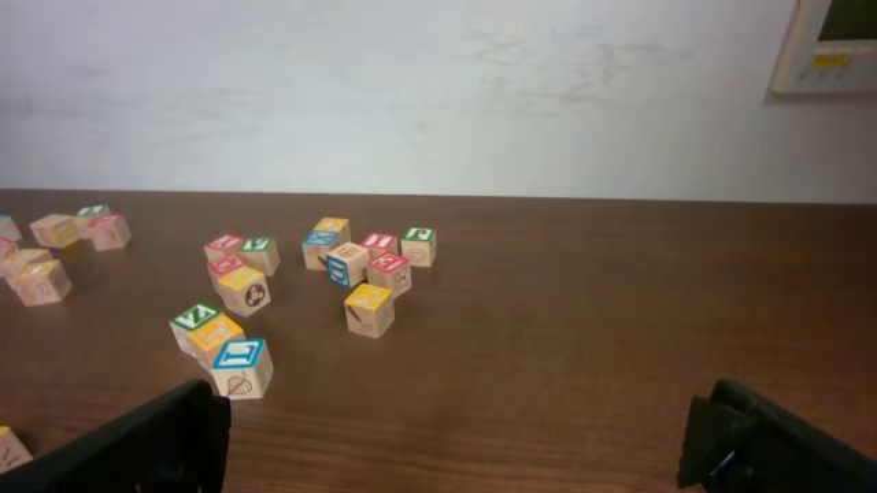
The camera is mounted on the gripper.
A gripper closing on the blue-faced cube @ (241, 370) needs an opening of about 4.2 cm.
